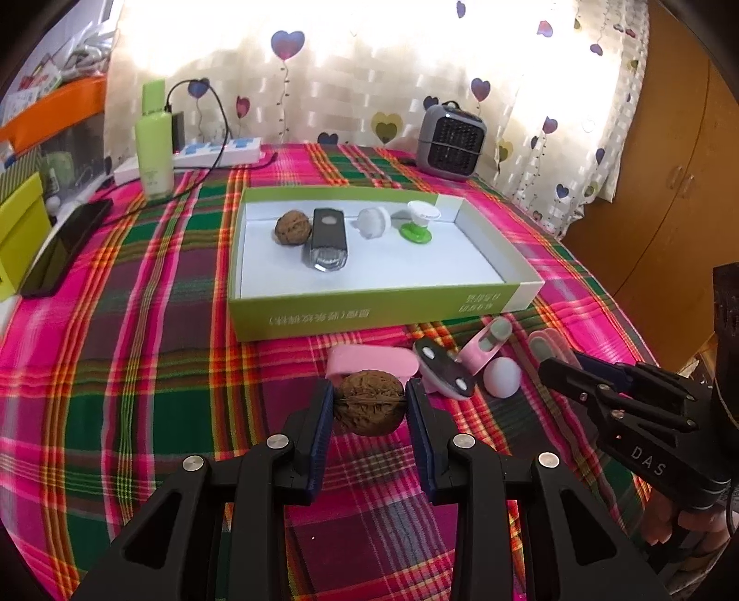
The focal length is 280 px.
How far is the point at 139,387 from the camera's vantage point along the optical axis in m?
0.122

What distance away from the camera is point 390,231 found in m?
0.274

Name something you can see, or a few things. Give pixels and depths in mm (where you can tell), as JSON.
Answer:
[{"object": "green-and-white suction holder", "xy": [416, 224], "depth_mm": 269}, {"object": "black bike light", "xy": [326, 241], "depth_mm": 205}, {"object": "brown walnut", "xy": [370, 409], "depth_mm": 104}, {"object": "green bottle", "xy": [155, 148], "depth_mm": 215}, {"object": "black oval disc", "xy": [444, 375], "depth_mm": 147}, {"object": "phone", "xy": [65, 248]}]

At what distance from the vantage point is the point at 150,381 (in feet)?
0.417

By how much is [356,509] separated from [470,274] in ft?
0.710

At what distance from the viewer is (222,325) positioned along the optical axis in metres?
0.165

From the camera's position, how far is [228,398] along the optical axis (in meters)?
0.135

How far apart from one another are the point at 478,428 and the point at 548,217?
3.137ft

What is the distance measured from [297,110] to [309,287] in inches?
17.75

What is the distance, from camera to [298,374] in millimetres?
154

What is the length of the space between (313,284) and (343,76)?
0.485m

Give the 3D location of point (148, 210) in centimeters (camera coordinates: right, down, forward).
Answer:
(-25.4, -12.0, 24.0)

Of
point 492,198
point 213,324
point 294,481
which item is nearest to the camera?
point 294,481

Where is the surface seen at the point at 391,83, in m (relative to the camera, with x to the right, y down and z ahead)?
(0.047, -0.479, 0.446)

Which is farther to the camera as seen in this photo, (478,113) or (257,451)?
(478,113)

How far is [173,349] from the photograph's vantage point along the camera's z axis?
14.5 centimetres

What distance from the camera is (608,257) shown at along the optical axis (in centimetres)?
74.7

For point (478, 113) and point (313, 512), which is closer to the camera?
point (313, 512)
